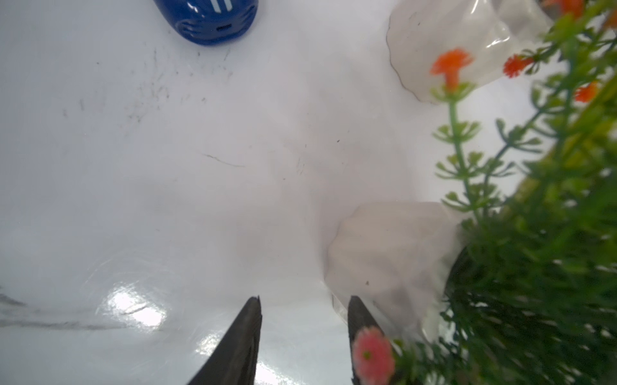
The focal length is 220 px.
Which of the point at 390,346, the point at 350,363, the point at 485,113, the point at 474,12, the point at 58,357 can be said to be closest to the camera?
the point at 390,346

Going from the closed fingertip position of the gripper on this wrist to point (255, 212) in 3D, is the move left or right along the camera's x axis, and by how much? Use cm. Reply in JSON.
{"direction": "left", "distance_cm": 3.2}

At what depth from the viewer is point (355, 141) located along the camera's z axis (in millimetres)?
163

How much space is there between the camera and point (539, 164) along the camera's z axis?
61mm

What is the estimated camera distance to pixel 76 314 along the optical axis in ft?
0.349

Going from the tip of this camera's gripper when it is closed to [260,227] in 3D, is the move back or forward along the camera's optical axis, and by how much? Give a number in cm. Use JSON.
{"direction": "forward", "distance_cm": 4.2}

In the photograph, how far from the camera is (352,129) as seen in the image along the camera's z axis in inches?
6.42

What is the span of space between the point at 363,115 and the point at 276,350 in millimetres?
163

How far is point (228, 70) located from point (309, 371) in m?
0.189

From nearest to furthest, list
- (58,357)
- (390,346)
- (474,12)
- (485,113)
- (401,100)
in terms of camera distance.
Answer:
(390,346)
(58,357)
(474,12)
(401,100)
(485,113)

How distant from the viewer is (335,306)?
0.484ft

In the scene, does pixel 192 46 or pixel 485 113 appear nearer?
pixel 192 46

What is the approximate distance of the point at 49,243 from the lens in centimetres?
10.5

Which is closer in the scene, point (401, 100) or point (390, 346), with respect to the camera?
point (390, 346)

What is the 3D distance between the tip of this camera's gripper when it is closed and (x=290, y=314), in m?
0.052

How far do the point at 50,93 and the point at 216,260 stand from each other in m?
0.115

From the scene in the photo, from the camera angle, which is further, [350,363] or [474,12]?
[350,363]

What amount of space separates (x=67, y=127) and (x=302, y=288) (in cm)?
15.4

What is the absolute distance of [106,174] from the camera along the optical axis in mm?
114

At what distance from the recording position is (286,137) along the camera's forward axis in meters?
0.146

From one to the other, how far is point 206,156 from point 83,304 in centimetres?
9.1

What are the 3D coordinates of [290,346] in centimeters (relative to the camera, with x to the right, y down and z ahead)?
(-1.0, 9.4, 13.7)

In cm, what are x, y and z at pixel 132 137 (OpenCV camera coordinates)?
(-9.5, -2.6, 11.9)

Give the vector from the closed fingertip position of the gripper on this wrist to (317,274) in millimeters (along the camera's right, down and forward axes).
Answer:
(8, 5, 51)

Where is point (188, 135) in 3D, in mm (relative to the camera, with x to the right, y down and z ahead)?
(-69, -29, 128)

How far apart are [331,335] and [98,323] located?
13.1 centimetres

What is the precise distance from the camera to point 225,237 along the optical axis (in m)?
0.130
